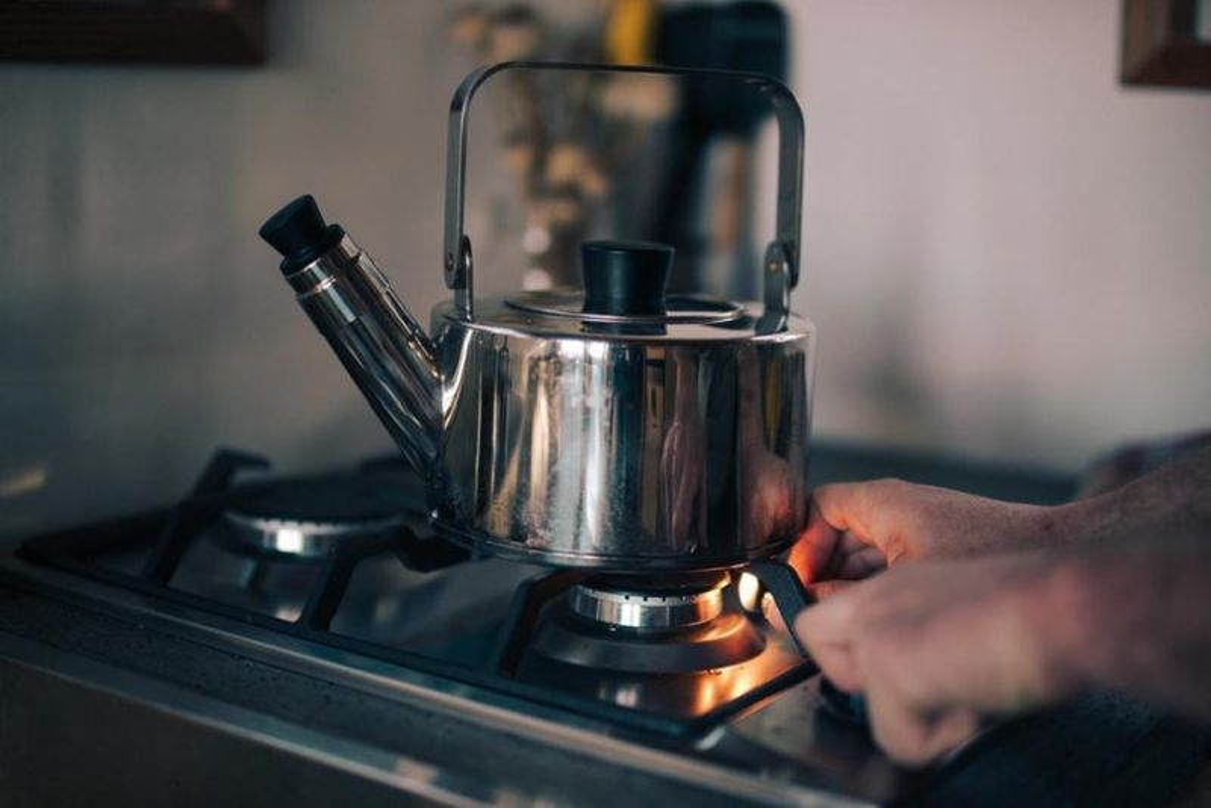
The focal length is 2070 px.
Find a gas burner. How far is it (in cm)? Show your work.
Location: (654, 642)
Opposite edges: (527, 636), (796, 651)
Apparent size = √((796 - 527)² + (651 - 636)²) = 269 px
Actual size ≈ 12.7 cm
Distance = focal length · actual size / apparent size = 2070 · 12.7 / 269 = 97.7 cm
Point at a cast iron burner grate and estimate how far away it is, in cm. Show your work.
Location: (412, 554)
Opposite edges: (24, 542), (800, 681)
Apparent size = √((800 - 24)² + (681 - 542)²) = 788 px
Actual size ≈ 37.3 cm
Distance = focal length · actual size / apparent size = 2070 · 37.3 / 788 = 98.0 cm
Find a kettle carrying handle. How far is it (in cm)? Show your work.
Location: (786, 177)
Opposite edges: (447, 165), (801, 186)
Apparent size = √((801 - 447)² + (186 - 165)²) = 355 px
Actual size ≈ 17.9 cm
Distance = focal length · actual size / apparent size = 2070 · 17.9 / 355 = 104.4 cm
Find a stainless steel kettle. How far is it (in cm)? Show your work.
Location: (583, 385)
Opposite edges: (261, 230), (806, 448)
Apparent size = √((806 - 261)² + (448 - 230)²) = 587 px
Actual size ≈ 26.9 cm
Distance = focal length · actual size / apparent size = 2070 · 26.9 / 587 = 94.9 cm
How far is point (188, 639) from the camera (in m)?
0.964
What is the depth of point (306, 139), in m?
1.291
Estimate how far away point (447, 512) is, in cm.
98.2
